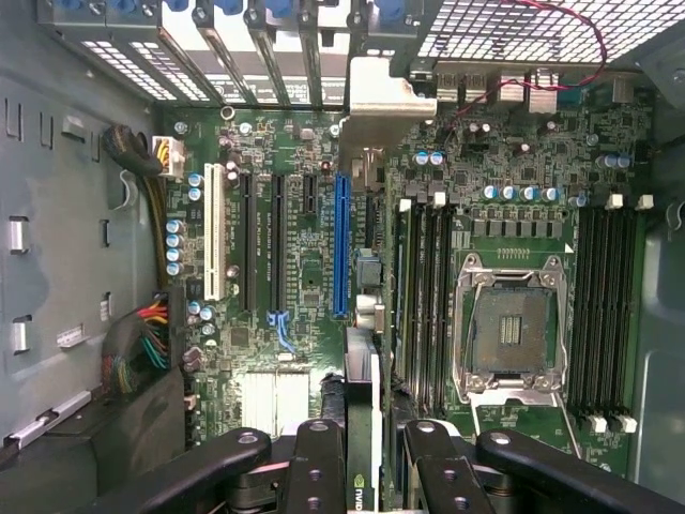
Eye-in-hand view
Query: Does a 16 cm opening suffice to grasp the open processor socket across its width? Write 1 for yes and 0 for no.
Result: 1
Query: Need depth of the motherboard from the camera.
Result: 28 cm
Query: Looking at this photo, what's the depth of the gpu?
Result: 13 cm
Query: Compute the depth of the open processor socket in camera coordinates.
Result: 28 cm
